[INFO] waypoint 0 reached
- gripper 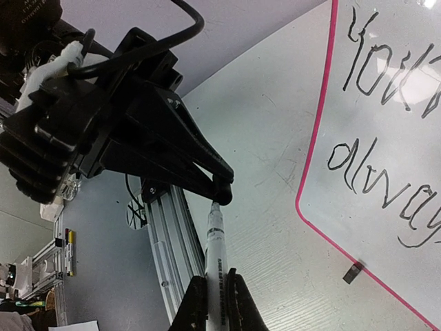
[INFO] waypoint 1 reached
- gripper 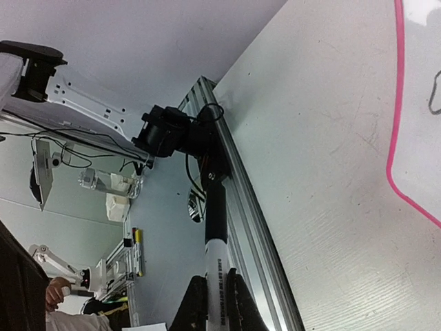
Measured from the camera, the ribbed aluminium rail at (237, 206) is 381 millimetres away.
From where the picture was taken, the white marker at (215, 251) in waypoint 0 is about 100 millimetres away.
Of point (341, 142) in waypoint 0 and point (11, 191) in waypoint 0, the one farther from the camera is point (11, 191) in waypoint 0.
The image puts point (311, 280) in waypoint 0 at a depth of 287 millimetres.
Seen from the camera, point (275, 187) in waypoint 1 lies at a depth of 343 millimetres.
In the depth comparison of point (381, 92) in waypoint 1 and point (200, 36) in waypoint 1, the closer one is point (381, 92) in waypoint 1.
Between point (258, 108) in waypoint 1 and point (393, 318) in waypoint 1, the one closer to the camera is point (393, 318) in waypoint 1.
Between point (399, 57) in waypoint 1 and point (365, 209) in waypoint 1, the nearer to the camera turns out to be point (399, 57) in waypoint 1.
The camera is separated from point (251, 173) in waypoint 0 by 413 millimetres.
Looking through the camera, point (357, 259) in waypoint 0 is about 240 millimetres away.
